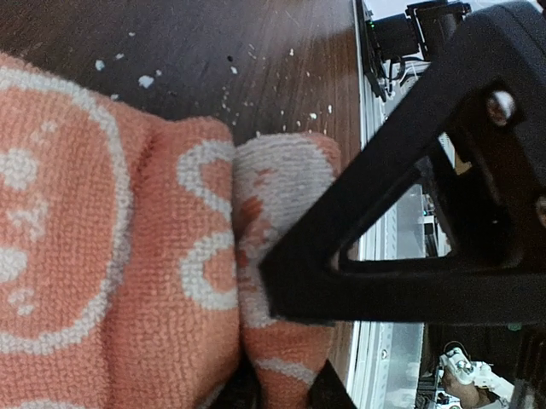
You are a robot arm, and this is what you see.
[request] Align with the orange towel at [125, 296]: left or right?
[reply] Left.
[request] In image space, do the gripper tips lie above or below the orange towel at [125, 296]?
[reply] Below.
